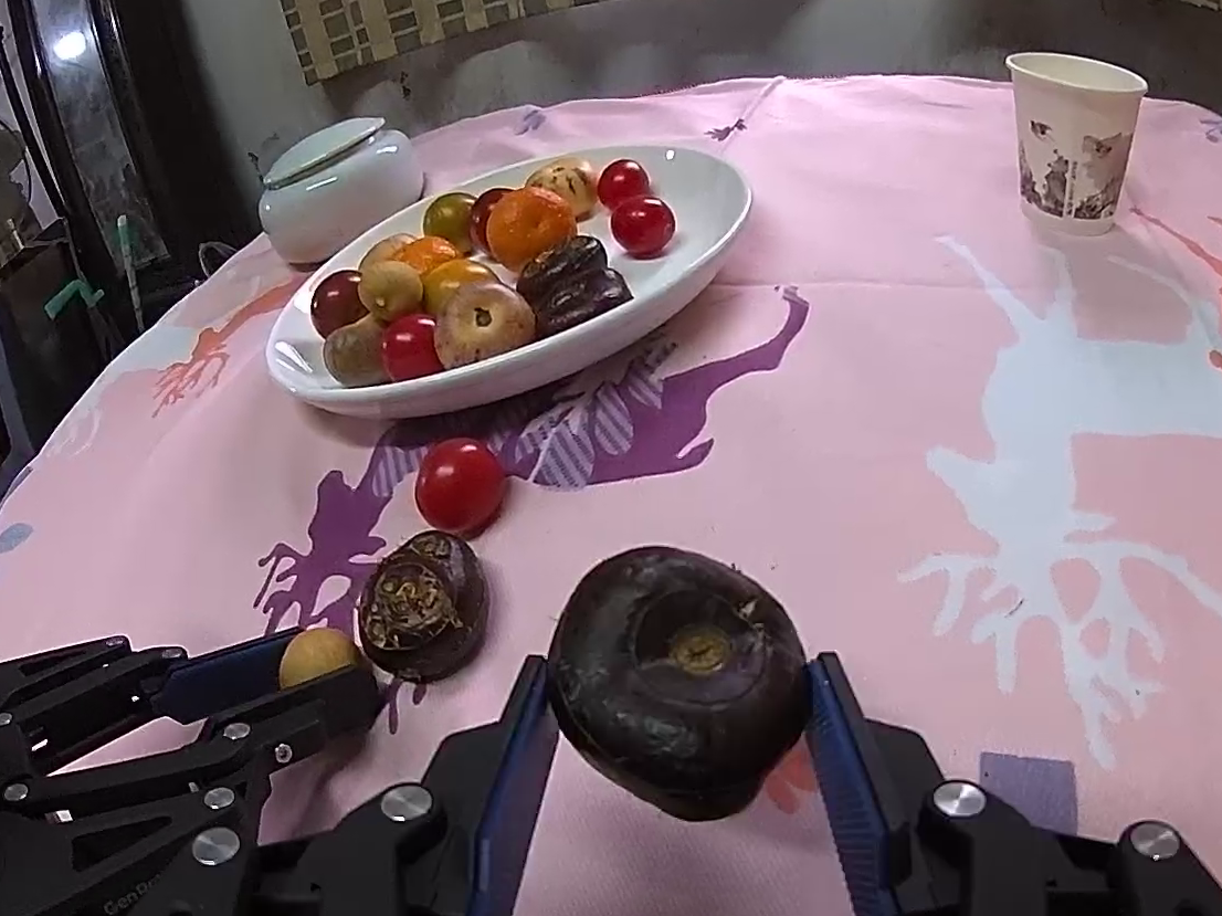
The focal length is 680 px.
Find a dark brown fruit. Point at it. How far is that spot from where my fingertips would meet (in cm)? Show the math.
Where the fingertips would meet: at (692, 687), depth ≈ 12.9 cm
Dark brown fruit: at (680, 681), depth ≈ 10.6 cm
Ahead = object depth - fingertip depth = 10.6 - 12.9 = -2.3 cm
Right of the fingertips ≈ -0.2 cm
Down from the fingertips ≈ -0.8 cm
Straight-line distance = √(ahead² + right² + down²) = √((-2.3)² + (-0.2)² + (-0.8)²) = 2.4 cm
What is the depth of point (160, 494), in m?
0.277
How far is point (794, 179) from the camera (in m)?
0.360
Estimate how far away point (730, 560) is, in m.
0.192
